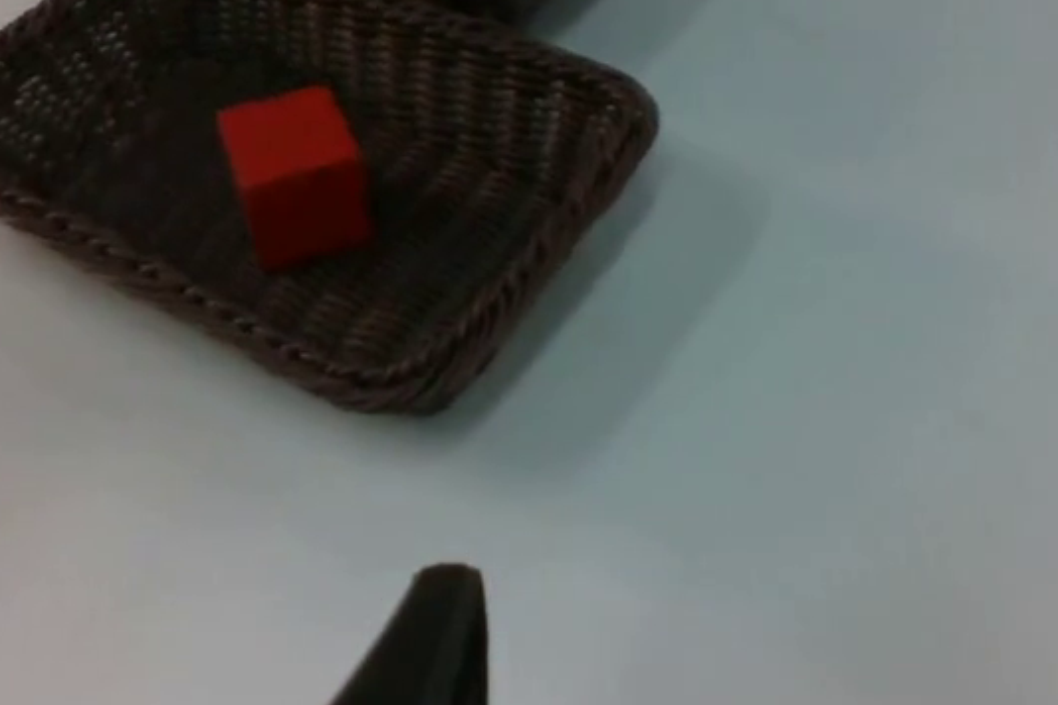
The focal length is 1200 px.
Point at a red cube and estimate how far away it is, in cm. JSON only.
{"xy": [292, 145], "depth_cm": 49.0}
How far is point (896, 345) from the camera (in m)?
0.488
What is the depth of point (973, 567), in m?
0.422
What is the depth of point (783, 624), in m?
0.411
